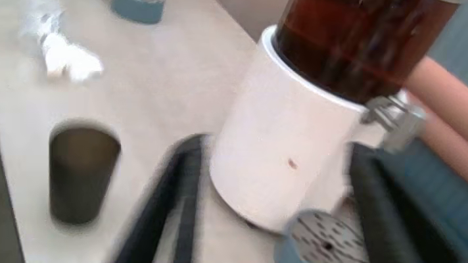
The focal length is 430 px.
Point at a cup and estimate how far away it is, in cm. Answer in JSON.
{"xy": [83, 144], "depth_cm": 48.5}
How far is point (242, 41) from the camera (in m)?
1.117
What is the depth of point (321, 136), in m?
0.516
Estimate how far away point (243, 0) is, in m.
1.533
